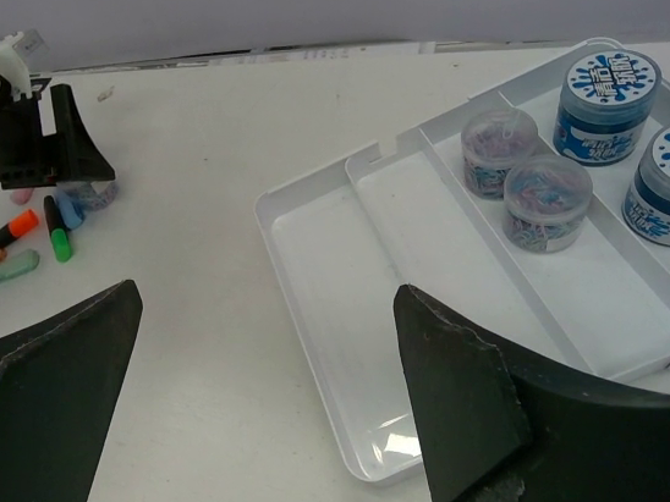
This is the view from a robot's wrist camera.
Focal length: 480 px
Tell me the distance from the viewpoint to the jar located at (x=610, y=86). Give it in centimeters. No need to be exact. 36 cm
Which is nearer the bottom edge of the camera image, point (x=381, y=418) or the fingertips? point (x=381, y=418)
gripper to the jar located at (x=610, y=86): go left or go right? right
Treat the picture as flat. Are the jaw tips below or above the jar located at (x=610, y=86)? below
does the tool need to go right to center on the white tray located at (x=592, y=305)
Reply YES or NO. YES
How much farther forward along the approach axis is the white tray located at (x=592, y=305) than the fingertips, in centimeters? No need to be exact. 11 cm
